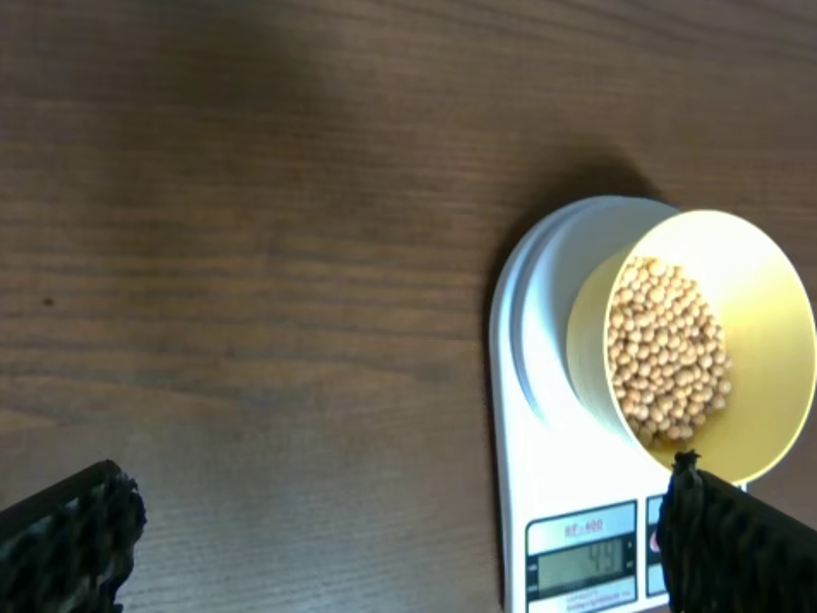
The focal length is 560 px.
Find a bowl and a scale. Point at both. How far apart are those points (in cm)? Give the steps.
Bowl: at (711, 242), depth ≈ 26.0 cm
Scale: at (580, 485), depth ≈ 28.1 cm
Offset in the image plane ≈ 13.2 cm
Depth offset = 28.1 − 26.0 = 2.1 cm
Distance = √(offset in the image plane² + depth offset²) = √(13.2² + 2.1²) = 13.4 cm
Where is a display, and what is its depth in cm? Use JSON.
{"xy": [568, 567], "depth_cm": 28.0}
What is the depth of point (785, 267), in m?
0.255
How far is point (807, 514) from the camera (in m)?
0.359
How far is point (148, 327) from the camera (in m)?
0.245
